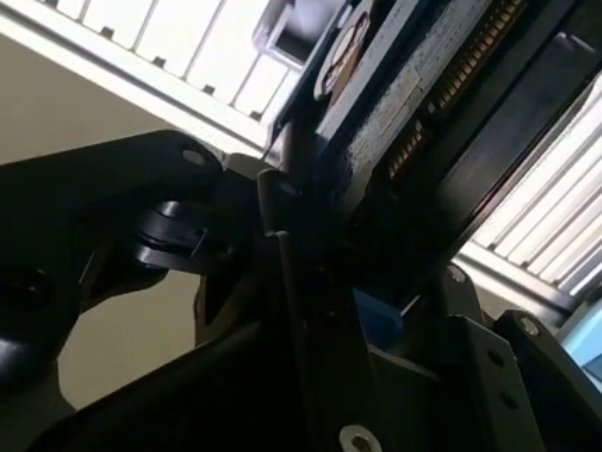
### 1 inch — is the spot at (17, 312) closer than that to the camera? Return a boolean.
false

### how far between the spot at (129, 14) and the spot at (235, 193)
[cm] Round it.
32 centimetres

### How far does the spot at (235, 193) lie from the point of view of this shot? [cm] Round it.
12 centimetres

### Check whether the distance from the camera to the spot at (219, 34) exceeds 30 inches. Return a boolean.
false

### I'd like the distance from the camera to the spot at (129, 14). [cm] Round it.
39 centimetres

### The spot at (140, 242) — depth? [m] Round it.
0.11 metres

